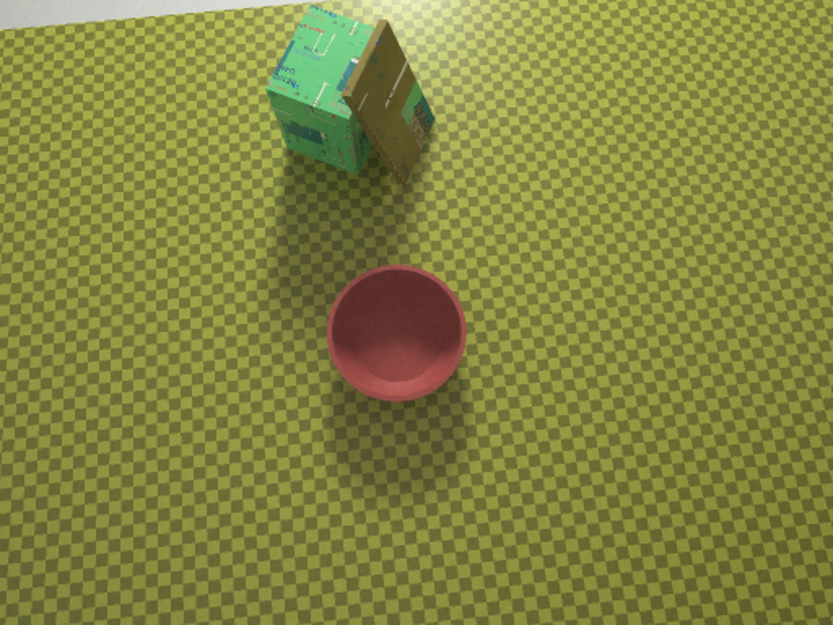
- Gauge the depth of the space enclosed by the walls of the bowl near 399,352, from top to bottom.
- Approx. 28 millimetres
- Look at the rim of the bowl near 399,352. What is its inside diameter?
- Approx. 89 millimetres
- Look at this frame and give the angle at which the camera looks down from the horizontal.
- Approx. 75°
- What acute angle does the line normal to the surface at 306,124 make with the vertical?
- Approx. 90°
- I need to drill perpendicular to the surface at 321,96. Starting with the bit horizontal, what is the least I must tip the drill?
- Approx. 90°
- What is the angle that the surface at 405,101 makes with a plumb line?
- Approx. 21°
